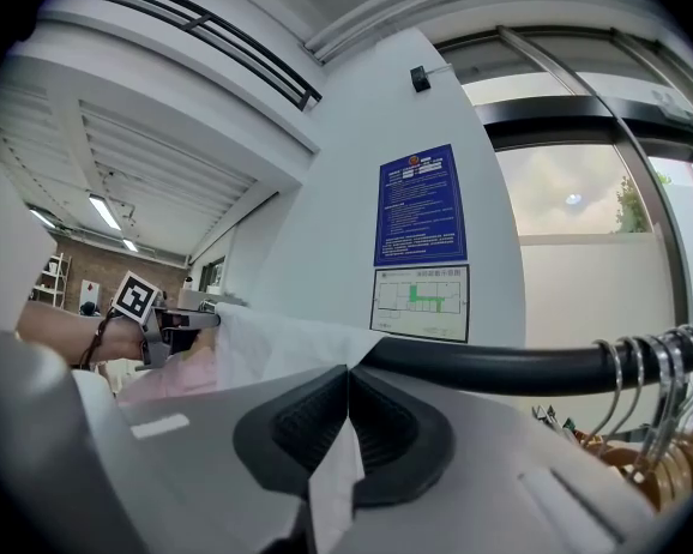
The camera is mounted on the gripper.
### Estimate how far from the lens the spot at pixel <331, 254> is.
approximately 77.9 centimetres

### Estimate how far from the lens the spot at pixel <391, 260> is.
approximately 58.3 centimetres

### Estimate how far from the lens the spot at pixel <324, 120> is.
approximately 122.8 centimetres

